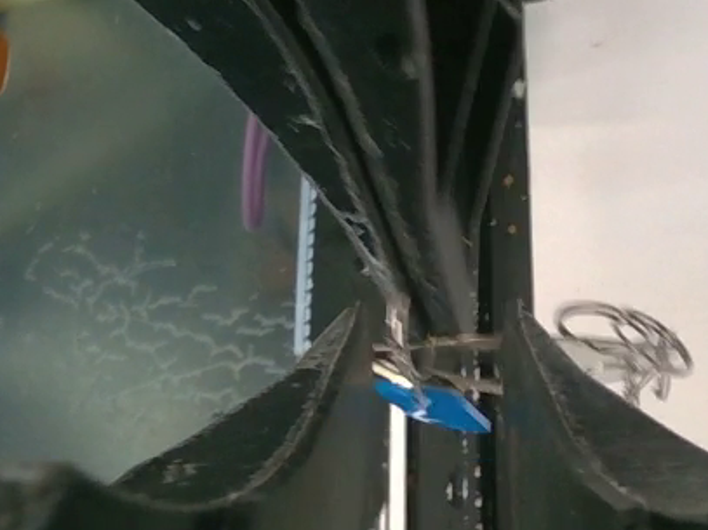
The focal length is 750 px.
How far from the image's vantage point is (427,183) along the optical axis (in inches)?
5.95

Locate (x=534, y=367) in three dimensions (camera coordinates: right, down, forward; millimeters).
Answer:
(26, 15, 107)

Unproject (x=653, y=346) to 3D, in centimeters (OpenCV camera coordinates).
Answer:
(18.2, 5.0, 43.9)

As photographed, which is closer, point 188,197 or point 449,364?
point 449,364

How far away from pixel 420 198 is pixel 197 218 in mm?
448

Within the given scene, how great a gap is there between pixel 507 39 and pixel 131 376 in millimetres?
460

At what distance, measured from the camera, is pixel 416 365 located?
0.177 metres

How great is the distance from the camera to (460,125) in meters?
0.164

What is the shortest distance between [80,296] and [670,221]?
0.437 meters

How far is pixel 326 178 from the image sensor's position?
0.154 m

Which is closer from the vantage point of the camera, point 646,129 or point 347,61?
point 347,61

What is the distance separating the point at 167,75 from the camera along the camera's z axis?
62.2 centimetres

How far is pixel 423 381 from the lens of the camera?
0.579ft

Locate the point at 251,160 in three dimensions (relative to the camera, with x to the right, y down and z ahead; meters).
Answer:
(-0.075, -0.078, 0.569)

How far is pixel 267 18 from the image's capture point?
12.6 cm

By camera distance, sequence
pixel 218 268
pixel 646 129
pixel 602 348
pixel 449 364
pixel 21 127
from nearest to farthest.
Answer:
1. pixel 449 364
2. pixel 602 348
3. pixel 646 129
4. pixel 218 268
5. pixel 21 127

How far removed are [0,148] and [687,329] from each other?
57.0cm

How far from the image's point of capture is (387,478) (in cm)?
48.4

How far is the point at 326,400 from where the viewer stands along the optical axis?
0.314ft

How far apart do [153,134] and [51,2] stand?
18.5 cm

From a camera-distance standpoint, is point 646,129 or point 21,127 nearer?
point 646,129

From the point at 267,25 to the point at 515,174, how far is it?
15.56 inches

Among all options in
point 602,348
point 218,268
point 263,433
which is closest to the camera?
point 263,433
